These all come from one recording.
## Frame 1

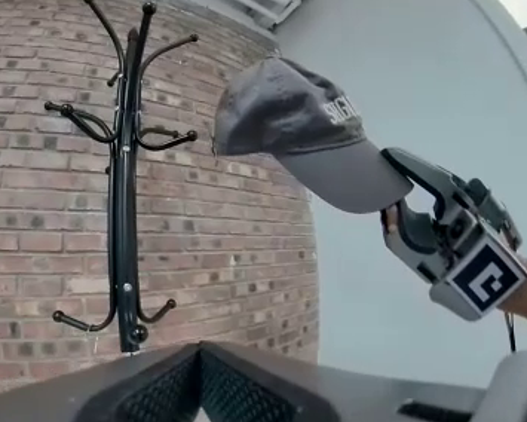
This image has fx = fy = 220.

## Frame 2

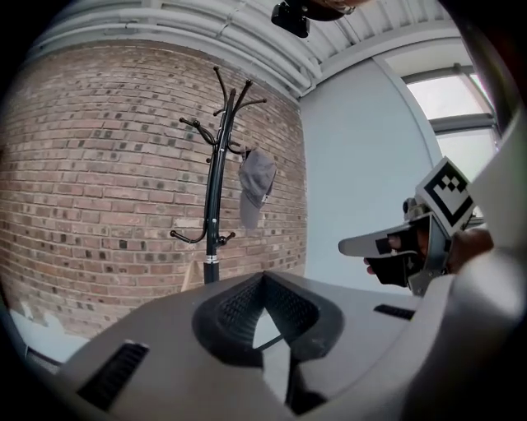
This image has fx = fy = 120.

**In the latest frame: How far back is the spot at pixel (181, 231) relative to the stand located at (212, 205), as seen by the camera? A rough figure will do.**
177 mm

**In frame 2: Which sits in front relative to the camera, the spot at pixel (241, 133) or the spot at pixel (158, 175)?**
the spot at pixel (158, 175)

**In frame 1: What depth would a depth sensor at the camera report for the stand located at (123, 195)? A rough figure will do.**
342 mm

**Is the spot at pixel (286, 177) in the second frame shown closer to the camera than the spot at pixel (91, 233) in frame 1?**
no

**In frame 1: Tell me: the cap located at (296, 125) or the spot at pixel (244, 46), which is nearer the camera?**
the cap located at (296, 125)

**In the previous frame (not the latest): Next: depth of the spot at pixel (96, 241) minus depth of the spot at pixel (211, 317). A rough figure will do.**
-203 mm

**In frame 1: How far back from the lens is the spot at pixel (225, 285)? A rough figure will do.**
777 mm

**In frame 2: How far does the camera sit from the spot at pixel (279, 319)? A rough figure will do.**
79 mm

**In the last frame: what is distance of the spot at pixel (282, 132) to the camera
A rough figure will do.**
1082 mm

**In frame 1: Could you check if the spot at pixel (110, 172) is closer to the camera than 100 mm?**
no

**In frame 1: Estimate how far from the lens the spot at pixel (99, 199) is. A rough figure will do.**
542 mm

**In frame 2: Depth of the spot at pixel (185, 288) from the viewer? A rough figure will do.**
294 mm

